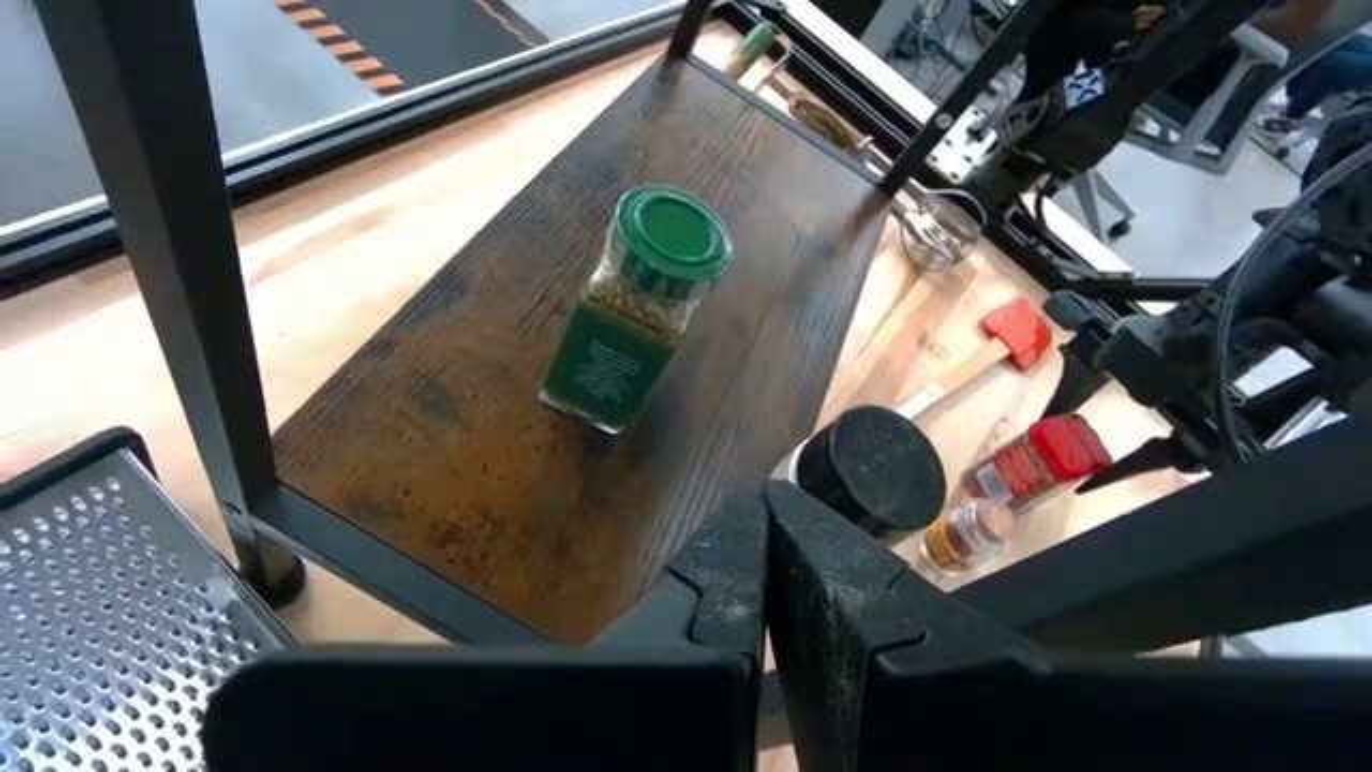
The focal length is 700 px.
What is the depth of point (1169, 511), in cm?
10.9
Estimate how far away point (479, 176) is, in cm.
51.2
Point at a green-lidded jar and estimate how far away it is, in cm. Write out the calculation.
Position in the image: (639, 307)
Endpoints: (585, 283), (686, 331)
Apparent span = √((686 − 585)² + (331 − 283)²) = 112 px
Physical span ≈ 4.1 cm
Distance from the camera = focal length × physical span / apparent span = 700 × 4.1 / 112 = 25.6 cm
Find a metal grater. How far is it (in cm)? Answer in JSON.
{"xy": [118, 580], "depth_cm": 25.7}
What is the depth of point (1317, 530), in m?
0.09
